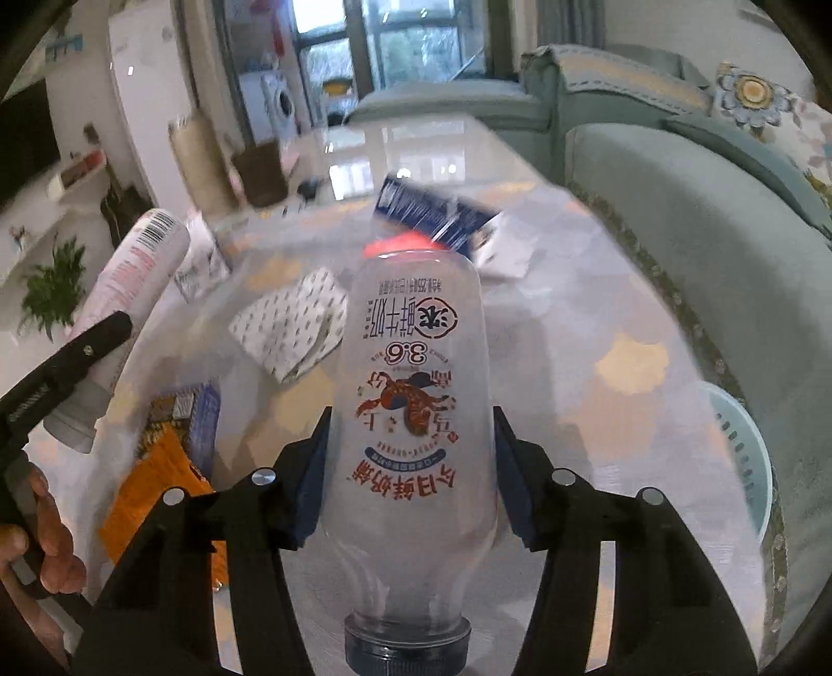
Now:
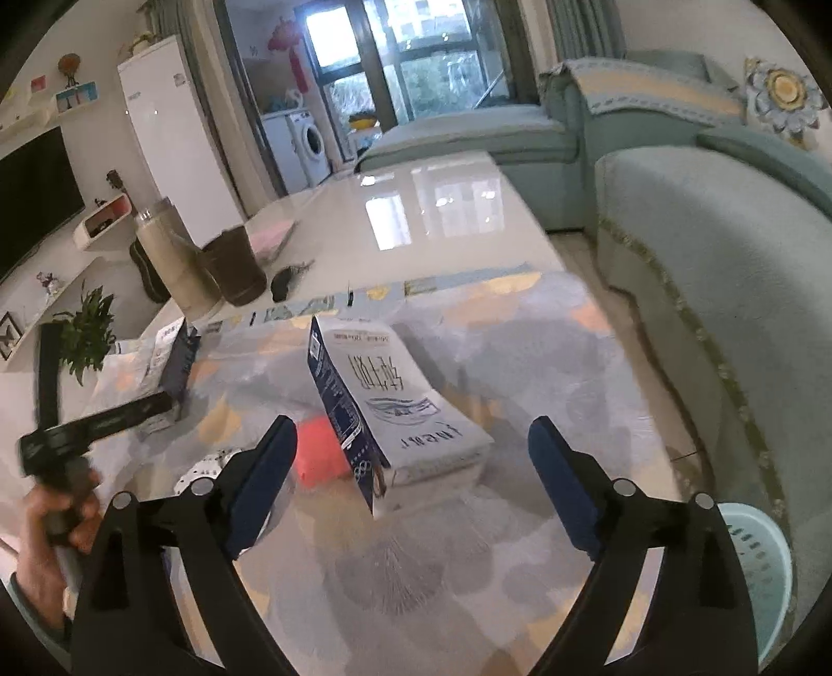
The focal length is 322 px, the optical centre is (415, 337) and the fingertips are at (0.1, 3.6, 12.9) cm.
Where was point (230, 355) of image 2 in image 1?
[269, 234]
